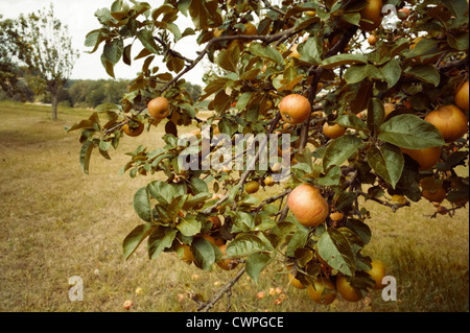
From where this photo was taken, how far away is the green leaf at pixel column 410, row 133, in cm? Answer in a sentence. The distance between the lens and the green leaf at pixel column 410, row 133 is 47.5 centimetres.
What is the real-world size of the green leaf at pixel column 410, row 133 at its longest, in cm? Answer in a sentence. Taking its longest dimension, the green leaf at pixel column 410, row 133 measures about 9.1 centimetres.
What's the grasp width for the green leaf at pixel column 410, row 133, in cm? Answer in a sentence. The width of the green leaf at pixel column 410, row 133 is 4.8 centimetres.
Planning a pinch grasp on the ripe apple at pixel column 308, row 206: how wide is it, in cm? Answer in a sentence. The estimated width of the ripe apple at pixel column 308, row 206 is 7.3 centimetres.
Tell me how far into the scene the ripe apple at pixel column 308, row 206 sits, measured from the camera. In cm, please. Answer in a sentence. From the lens, the ripe apple at pixel column 308, row 206 is about 55.8 centimetres away.
